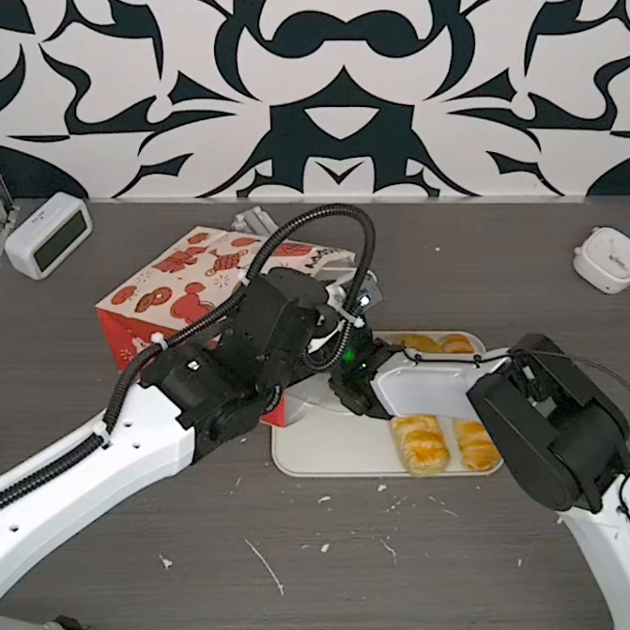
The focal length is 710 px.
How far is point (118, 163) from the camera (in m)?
1.215
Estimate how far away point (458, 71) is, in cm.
108.8
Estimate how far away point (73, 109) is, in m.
1.131
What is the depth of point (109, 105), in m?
1.131
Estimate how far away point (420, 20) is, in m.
1.020
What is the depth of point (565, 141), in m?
1.188
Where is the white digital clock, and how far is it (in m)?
(50, 232), 1.089 m
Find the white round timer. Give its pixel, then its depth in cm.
(609, 259), 111.0 cm
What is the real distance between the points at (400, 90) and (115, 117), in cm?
45.8
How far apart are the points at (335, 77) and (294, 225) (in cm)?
59.7
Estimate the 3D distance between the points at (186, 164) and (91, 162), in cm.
16.1
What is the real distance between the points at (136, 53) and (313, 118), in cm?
29.0
